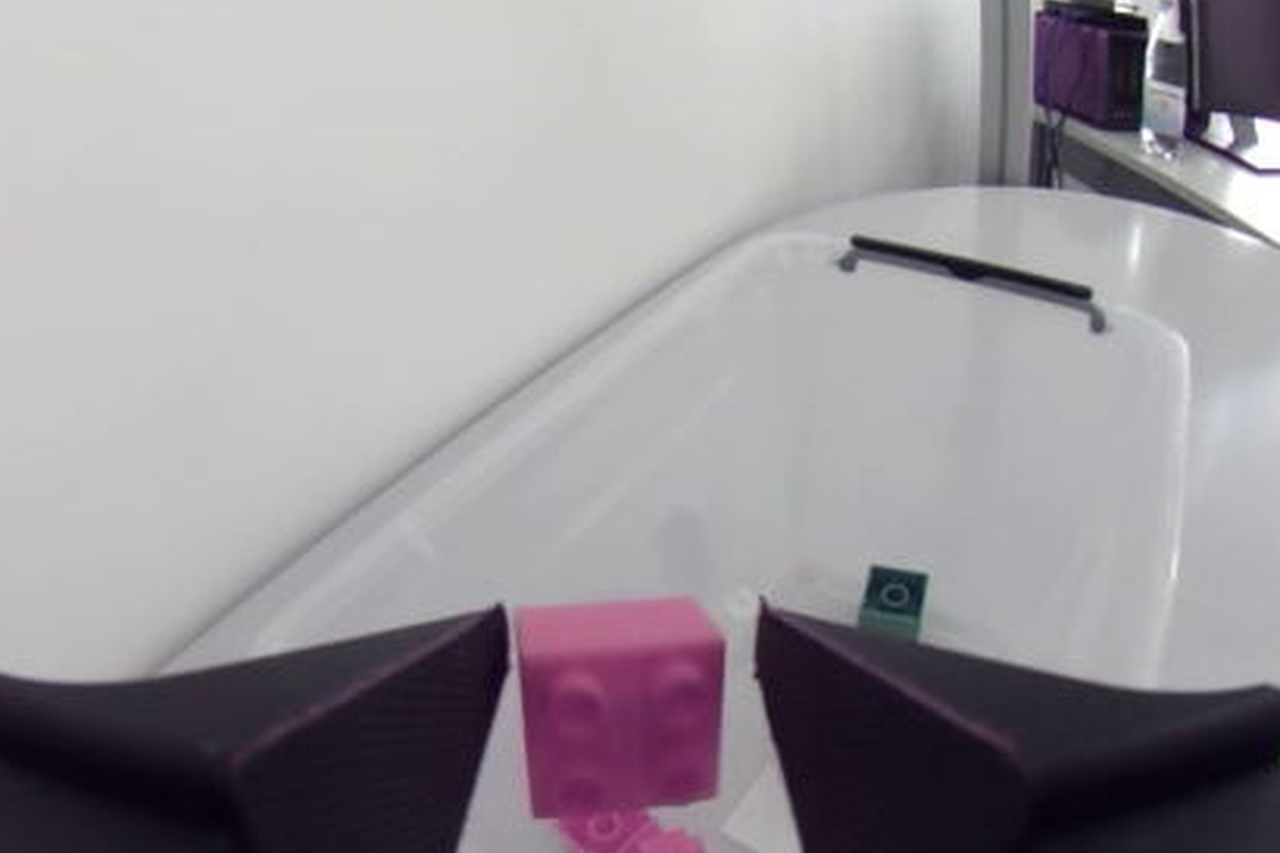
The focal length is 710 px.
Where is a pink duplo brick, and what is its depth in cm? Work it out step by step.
Position in the image: (619, 660)
Opposite edges: (526, 714), (719, 697)
Span in pixels = √((719 - 526)² + (714 - 697)²) = 194 px
Real span ≈ 2.8 cm
Distance from the camera = focal length · real span / span in pixels = 710 · 2.8 / 194 = 10.2 cm
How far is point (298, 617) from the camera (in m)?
0.17
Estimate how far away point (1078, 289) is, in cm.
22.8
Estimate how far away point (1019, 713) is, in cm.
5.0
